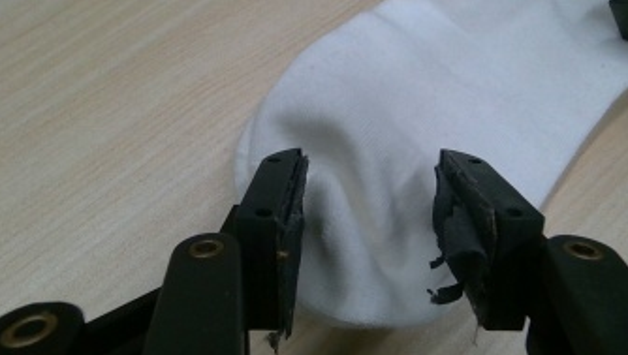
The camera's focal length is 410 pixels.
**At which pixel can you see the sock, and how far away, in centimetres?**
(x=463, y=59), 12.8 centimeters

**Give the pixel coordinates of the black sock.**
no black sock in view

